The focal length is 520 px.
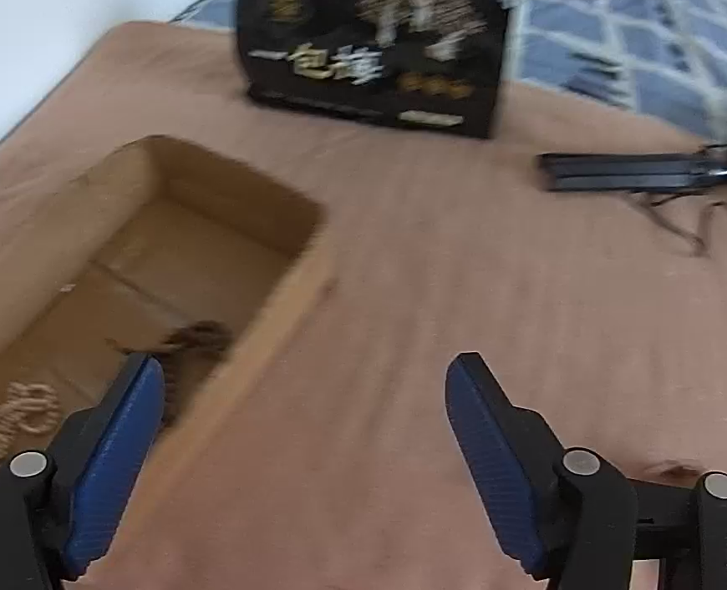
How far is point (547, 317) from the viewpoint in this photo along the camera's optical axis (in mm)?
326

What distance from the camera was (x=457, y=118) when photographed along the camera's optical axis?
409 millimetres

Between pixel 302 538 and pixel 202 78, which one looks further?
pixel 202 78

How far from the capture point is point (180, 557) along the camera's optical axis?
0.770ft

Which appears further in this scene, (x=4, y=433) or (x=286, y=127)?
(x=286, y=127)

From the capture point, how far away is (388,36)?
1.228 feet

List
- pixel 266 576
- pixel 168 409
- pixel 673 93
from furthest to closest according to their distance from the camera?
pixel 673 93
pixel 168 409
pixel 266 576

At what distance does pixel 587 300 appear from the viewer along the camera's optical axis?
333 millimetres

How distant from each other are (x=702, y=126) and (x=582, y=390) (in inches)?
15.68

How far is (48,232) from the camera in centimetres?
29.7

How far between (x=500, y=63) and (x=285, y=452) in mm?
322

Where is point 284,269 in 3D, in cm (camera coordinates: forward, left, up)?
(33.8, 5.2, 1.6)

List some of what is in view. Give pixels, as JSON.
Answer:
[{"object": "box", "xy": [282, 332]}]

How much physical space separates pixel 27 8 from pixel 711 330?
69.2cm

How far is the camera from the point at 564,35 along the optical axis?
581mm

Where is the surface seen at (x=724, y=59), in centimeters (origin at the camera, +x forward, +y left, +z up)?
(59.2, -57.9, 33.3)

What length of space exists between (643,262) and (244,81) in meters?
0.398

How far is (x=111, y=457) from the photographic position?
81mm
